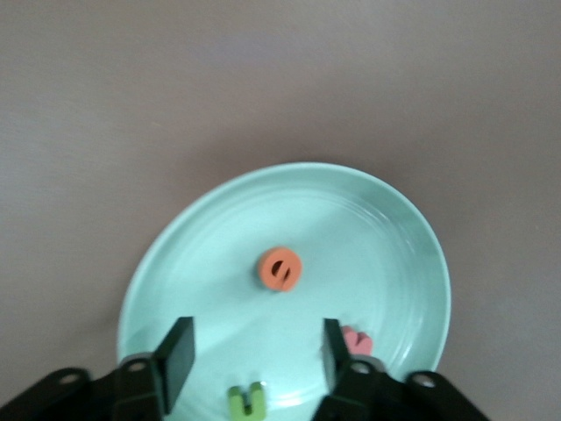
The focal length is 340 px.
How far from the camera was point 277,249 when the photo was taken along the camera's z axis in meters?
0.203

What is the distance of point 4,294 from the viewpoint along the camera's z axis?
0.592 ft

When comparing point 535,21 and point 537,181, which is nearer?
point 535,21

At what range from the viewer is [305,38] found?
0.193m

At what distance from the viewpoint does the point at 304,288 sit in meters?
0.215

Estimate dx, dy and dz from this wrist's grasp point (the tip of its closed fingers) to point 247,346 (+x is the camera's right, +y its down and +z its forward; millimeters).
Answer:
(-11, 24, 49)

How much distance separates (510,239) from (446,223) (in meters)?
0.060

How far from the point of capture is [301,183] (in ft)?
0.629

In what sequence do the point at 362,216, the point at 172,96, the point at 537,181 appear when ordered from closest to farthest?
the point at 172,96
the point at 362,216
the point at 537,181

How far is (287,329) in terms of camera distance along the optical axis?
217 millimetres

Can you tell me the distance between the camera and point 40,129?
171 mm

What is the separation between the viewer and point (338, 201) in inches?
7.98

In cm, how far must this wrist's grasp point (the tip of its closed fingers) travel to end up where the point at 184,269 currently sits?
5.9

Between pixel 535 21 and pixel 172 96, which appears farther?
pixel 535 21

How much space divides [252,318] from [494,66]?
0.754 feet

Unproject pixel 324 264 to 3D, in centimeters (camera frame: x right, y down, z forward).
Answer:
(2.7, 3.3, 21.4)

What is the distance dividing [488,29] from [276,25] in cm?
14.2

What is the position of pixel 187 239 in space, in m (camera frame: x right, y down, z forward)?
(-0.052, 0.015, 0.185)

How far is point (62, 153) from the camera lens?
6.89 inches

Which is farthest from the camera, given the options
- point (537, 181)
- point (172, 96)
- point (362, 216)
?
point (537, 181)

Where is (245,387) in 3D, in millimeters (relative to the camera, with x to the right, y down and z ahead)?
(-24, 113, 217)

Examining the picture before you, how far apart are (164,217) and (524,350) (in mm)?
299

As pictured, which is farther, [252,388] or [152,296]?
[252,388]

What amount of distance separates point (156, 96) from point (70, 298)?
0.122m

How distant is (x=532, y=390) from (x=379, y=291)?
18.7 centimetres

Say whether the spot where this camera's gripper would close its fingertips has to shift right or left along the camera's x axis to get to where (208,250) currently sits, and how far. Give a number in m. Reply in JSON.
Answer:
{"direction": "left", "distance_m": 0.032}

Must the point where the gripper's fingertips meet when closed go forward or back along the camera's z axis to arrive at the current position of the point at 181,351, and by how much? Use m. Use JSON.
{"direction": "back", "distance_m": 0.027}
